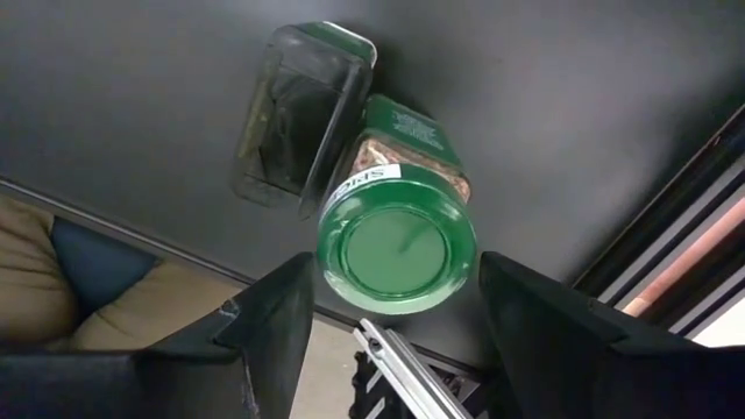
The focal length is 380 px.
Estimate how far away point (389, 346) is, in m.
0.243
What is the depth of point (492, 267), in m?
0.097
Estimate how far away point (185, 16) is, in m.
0.179
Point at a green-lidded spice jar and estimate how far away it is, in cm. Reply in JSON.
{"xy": [397, 238], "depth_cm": 9.9}
